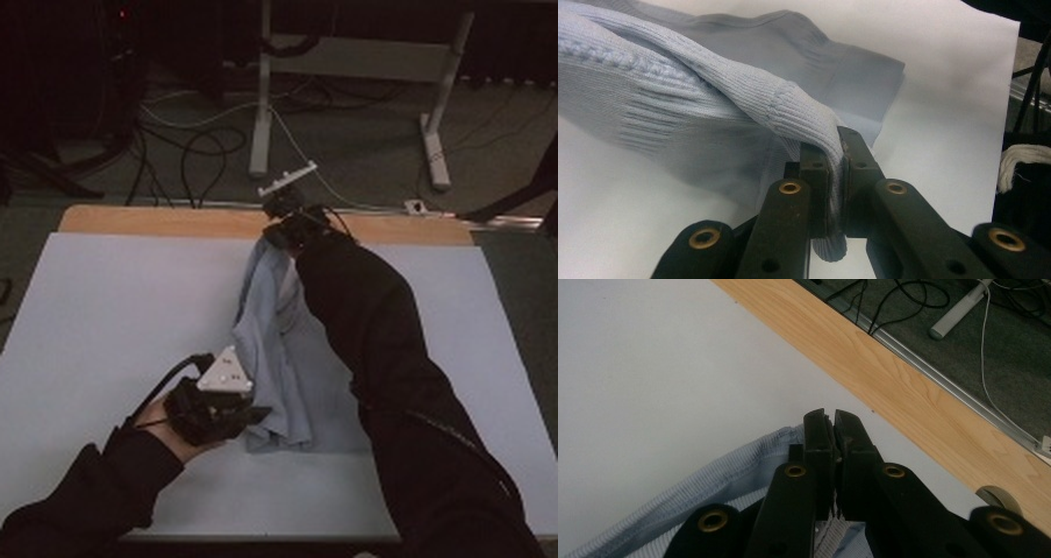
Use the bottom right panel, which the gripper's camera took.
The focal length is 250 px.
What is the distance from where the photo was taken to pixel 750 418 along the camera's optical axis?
234 millimetres

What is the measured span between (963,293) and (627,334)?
1619 mm

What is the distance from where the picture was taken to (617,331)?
0.257 metres

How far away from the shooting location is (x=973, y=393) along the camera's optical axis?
107.5cm

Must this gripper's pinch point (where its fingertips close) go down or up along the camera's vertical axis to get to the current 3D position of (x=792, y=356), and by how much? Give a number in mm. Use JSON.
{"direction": "up", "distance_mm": 72}

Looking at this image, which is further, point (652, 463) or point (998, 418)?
point (998, 418)

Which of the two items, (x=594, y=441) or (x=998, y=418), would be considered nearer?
(x=594, y=441)

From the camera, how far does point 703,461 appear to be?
0.697ft

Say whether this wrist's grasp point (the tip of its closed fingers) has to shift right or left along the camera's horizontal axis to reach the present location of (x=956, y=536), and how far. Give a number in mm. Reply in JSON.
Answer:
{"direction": "right", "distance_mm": 22}

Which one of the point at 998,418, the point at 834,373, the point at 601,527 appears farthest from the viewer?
the point at 998,418

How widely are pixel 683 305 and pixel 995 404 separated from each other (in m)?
1.233

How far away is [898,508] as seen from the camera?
0.059m

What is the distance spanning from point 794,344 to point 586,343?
0.210 meters

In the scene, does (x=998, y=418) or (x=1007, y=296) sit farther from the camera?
(x=1007, y=296)

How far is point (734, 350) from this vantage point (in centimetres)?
26.3

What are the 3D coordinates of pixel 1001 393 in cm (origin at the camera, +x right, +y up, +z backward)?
(86.1, 10.8, -109.3)

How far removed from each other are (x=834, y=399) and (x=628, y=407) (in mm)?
191

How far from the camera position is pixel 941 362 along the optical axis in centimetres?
112.4

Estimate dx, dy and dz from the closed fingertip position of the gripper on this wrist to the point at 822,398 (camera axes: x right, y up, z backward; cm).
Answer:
(0.9, 2.6, -13.9)

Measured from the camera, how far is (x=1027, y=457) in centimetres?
27.3

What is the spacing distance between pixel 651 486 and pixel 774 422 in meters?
0.112

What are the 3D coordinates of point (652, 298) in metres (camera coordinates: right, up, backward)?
(-0.169, 0.134, -0.280)

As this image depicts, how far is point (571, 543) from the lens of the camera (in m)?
0.178

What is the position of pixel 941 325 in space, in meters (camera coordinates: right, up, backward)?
(0.639, 0.430, -1.171)

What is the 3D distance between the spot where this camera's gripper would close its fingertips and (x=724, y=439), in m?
0.136

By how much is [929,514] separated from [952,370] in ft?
4.107

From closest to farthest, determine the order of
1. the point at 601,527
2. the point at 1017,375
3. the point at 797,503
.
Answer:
1. the point at 797,503
2. the point at 601,527
3. the point at 1017,375
